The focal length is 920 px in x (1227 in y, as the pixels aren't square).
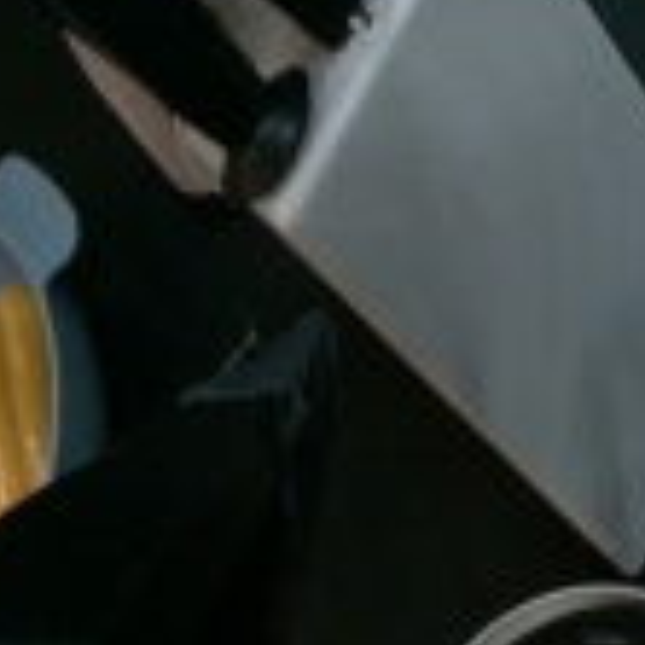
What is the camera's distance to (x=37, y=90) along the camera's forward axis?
14.82 inches

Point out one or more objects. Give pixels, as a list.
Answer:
- block [520,171]

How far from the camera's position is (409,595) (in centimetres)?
27.7

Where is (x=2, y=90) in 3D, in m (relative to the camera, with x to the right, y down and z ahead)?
(-0.124, -0.070, 0.383)

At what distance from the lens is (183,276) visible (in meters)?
0.33

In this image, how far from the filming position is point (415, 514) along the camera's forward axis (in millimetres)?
281

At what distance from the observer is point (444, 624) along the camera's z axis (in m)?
0.27

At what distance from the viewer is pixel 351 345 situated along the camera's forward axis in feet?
0.99

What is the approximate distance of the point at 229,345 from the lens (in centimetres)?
31.9

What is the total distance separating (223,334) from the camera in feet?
1.05
